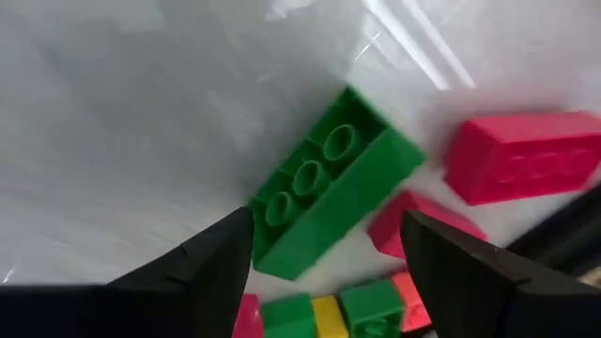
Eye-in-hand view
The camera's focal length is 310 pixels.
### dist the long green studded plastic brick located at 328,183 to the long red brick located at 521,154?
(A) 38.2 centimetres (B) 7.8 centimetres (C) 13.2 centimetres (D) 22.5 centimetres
B

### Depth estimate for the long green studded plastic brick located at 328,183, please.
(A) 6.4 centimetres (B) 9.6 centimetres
B

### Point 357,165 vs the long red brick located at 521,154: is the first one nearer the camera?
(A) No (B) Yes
B

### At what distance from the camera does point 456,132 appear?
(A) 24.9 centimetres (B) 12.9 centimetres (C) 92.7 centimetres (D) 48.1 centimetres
B

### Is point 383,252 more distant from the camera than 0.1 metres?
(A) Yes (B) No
A

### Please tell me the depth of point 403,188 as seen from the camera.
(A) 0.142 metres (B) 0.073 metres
A

